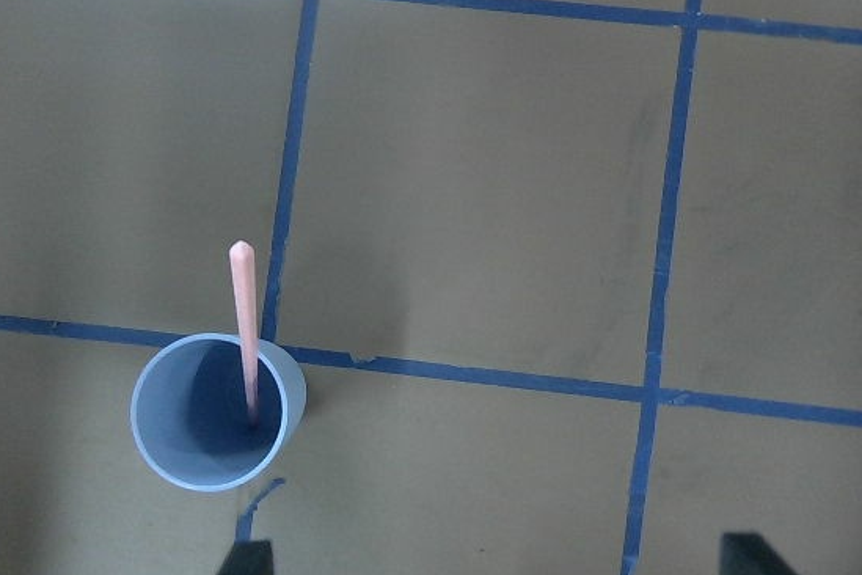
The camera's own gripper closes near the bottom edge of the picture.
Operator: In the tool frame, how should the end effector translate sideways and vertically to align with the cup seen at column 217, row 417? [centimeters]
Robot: Left by 14.8 cm and down by 5.3 cm
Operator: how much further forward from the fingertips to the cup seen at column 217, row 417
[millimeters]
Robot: 281 mm
